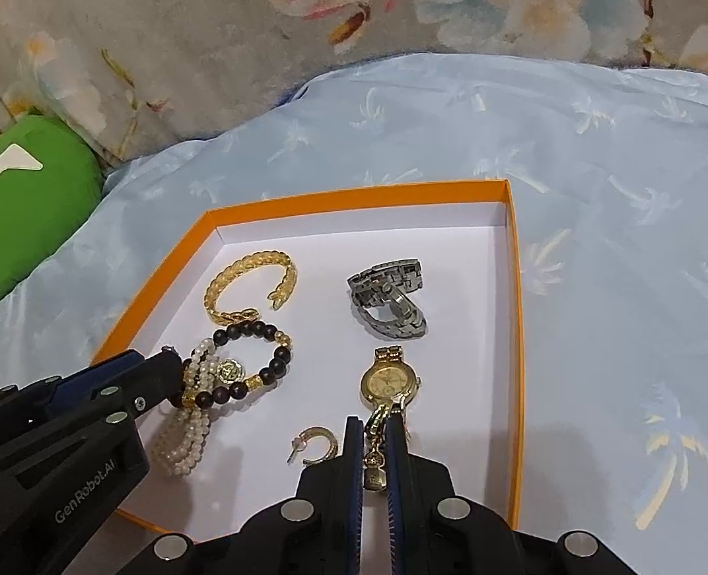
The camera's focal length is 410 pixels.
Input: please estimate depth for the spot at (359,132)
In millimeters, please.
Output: It's roughly 326 mm from the lens.
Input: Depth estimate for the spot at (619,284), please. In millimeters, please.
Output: 173 mm.
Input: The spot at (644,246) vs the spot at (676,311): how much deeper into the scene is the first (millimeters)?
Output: Depth difference is 33 mm.
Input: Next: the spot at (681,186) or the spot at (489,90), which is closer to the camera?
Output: The spot at (681,186) is nearer the lens.
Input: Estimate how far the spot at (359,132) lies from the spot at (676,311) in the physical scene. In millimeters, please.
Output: About 268 mm.
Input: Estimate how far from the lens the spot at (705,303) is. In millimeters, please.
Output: Maybe 146 mm.
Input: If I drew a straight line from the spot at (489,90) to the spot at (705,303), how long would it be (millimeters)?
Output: I'd say 234 mm.
